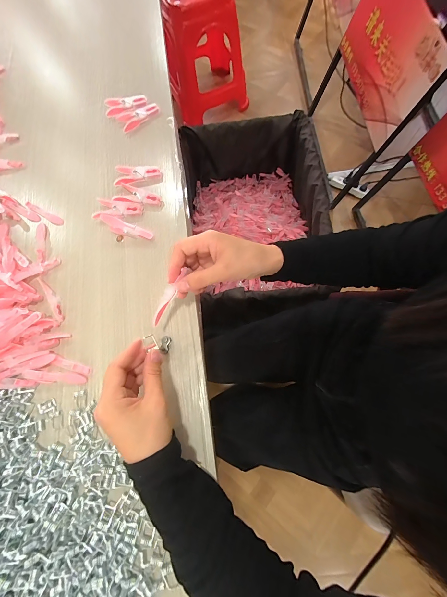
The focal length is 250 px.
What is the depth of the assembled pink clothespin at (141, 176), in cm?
42.5
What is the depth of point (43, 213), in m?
0.421
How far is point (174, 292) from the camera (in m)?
0.294
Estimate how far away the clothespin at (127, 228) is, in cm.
38.5
